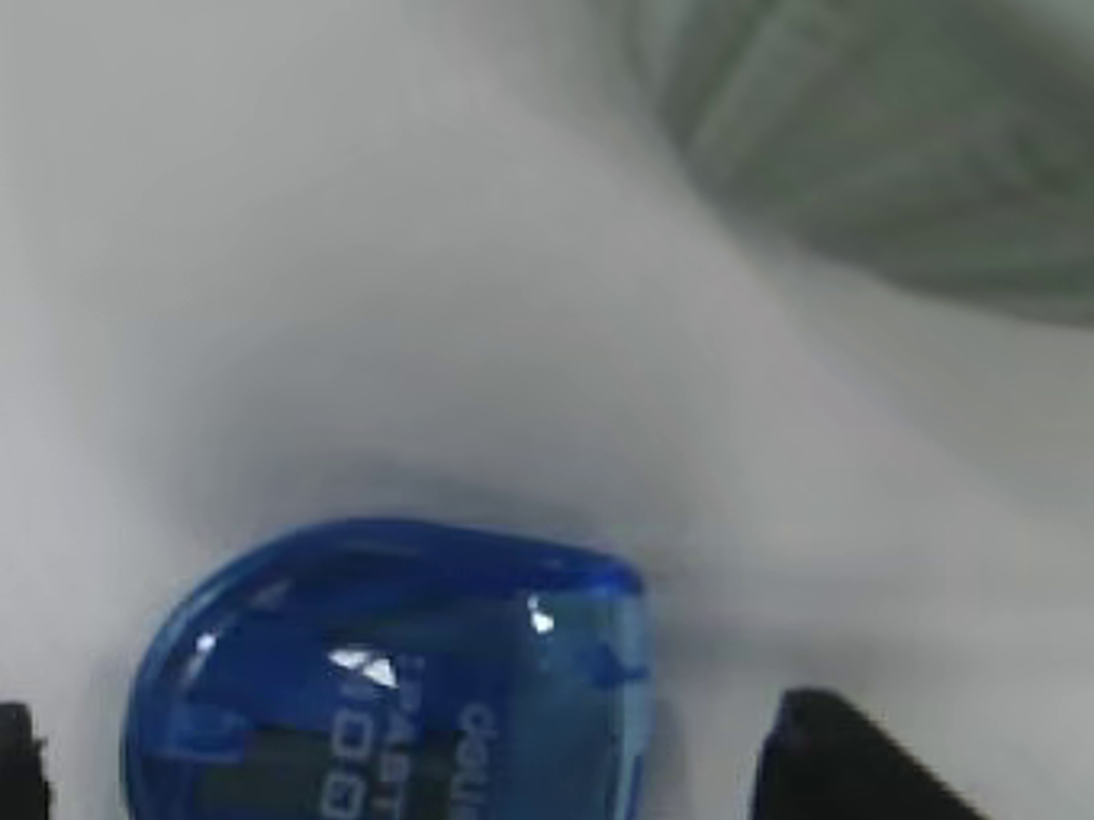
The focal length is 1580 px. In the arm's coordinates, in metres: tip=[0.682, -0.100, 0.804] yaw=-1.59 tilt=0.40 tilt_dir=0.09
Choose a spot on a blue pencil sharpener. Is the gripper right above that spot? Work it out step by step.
Blue pencil sharpener: pixel (400, 766)
Where the gripper would land: (390, 743)
Gap right in the picture ≈ 0.001 m
Gap up in the picture ≈ -0.002 m
Picture right, in the arm's axes = (cos(yaw), sin(yaw)) = (cos(-1.59), sin(-1.59)) = (-0.019, -1.000)
Picture up, in the arm's axes = (-sin(yaw), cos(yaw)) = (1.000, -0.019)
Move = gap right · picture right + gap up · picture up = 0.001 · (-0.019, -1.000) + (-0.002) · (1.000, -0.019) = (-0.002, -0.001) m
Target = tip + move = (0.682, -0.100) + (-0.002, -0.001) = (0.680, -0.101) m
Length of the move = √((-0.002)² + (-0.001)²) = 0.002 m
Lined up (within 0.02 m)? 0.002 < 0.02, so yes
